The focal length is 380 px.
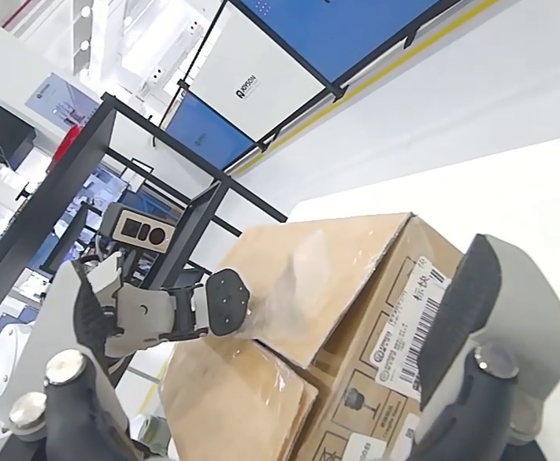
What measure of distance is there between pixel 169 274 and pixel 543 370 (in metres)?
0.924

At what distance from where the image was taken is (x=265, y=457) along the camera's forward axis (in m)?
0.220

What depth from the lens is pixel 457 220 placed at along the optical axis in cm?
42.9

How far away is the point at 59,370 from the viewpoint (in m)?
0.078

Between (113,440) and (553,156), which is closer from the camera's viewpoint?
(113,440)

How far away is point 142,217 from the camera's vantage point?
37.9 centimetres

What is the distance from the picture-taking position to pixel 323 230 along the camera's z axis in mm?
325

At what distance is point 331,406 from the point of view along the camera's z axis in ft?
0.725

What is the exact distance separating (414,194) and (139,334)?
387 millimetres

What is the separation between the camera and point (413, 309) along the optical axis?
0.801ft

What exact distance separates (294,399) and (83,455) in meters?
0.169

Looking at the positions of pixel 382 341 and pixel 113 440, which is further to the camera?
pixel 382 341

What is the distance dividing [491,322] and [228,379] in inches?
10.89

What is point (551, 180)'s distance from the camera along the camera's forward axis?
34.7cm

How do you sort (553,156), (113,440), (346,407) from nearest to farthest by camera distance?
1. (113,440)
2. (346,407)
3. (553,156)

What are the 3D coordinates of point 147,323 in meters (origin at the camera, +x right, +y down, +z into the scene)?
(-0.112, 0.080, 0.325)

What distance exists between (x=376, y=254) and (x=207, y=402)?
0.662ft

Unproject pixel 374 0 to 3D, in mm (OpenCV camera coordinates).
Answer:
(591, -1450, 2330)

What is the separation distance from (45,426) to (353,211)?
0.593 m

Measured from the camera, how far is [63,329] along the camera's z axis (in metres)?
0.093

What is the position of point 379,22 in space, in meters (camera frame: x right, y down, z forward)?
(0.651, -1.372, 2.454)

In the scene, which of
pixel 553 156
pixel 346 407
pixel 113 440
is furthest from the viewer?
pixel 553 156

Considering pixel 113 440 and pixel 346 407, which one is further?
pixel 346 407
